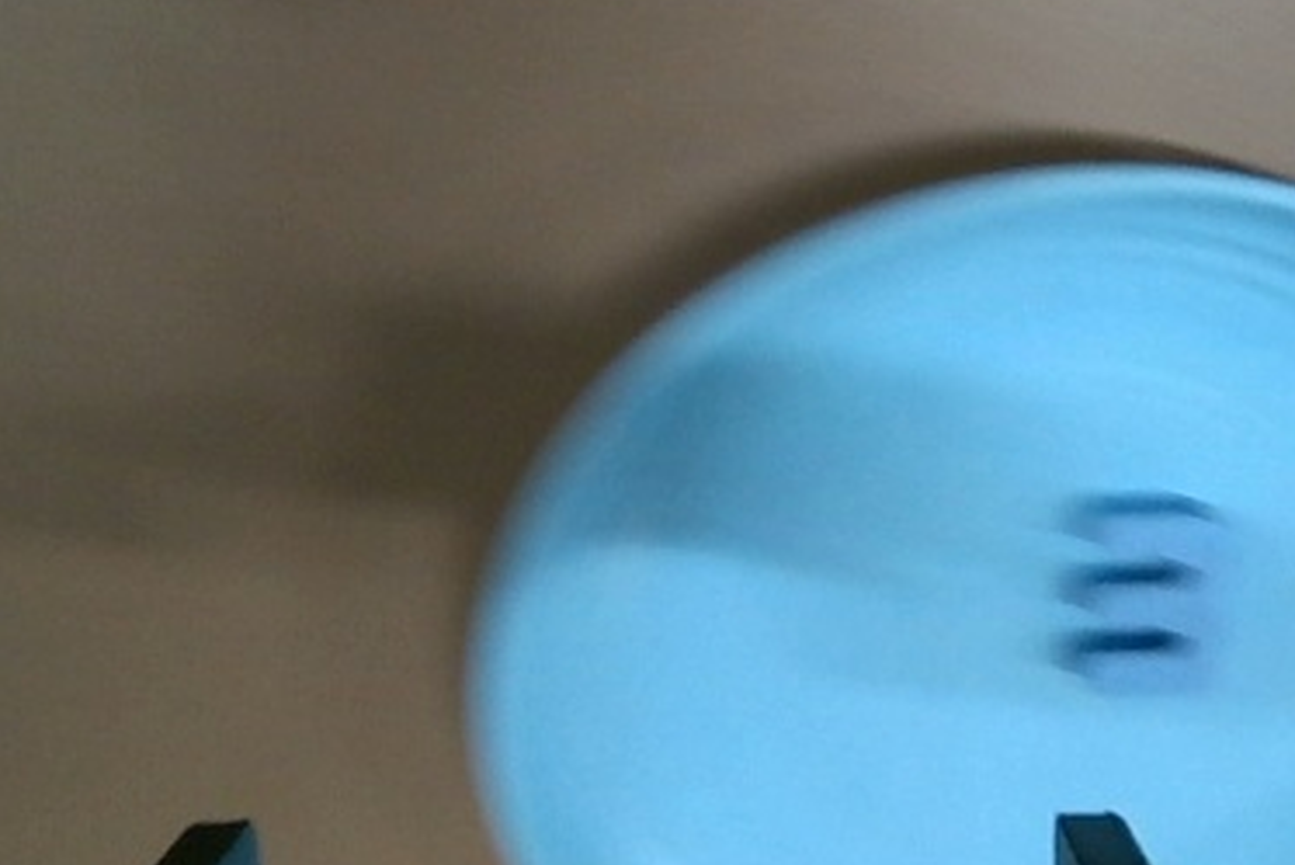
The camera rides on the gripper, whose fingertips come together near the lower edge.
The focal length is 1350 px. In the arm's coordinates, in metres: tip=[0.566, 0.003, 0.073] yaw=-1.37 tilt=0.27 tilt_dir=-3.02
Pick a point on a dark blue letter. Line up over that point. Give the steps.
Dark blue letter: at (1137, 578)
Spot straight below the gripper: (691, 546)
Gap right in the image ~ 0.077 m
Gap up in the image ~ -0.008 m
Image right, in the arm's axes = (cos(yaw), sin(yaw)) = (cos(-1.37), sin(-1.37)) = (0.199, -0.980)
Image up, in the arm's axes = (-sin(yaw), cos(yaw)) = (0.980, 0.199)
Move = gap right * image right + gap up * image up = 0.077 * (0.199, -0.980) + (-0.008) * (0.980, 0.199) = (0.007, -0.077) m
New position = tip + move = (0.566, 0.003) + (0.007, -0.077) = (0.573, -0.074) m
Distance to move = sqrt(0.007**2 + (-0.077)**2) = 0.077 m
Lined up already (within 0.02 m)? 0.077 >= 0.02, so no
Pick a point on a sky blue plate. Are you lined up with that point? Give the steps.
Sky blue plate: at (779, 620)
Spot straight below the gripper: (691, 546)
Gap right in the image ~ 0.015 m
Gap up in the image ~ -0.016 m
Image right, in the arm's axes = (cos(yaw), sin(yaw)) = (cos(-1.37), sin(-1.37)) = (0.199, -0.980)
Image up, in the arm's axes = (-sin(yaw), cos(yaw)) = (0.980, 0.199)
Move = gap right * image right + gap up * image up = 0.015 * (0.199, -0.980) + (-0.016) * (0.980, 0.199) = (-0.013, -0.018) m
New position = tip + move = (0.566, 0.003) + (-0.013, -0.018) = (0.553, -0.015) m
Distance to move = sqrt((-0.013)**2 + (-0.018)**2) = 0.022 m
Lined up (within 0.02 m)? 0.022 >= 0.02, so no
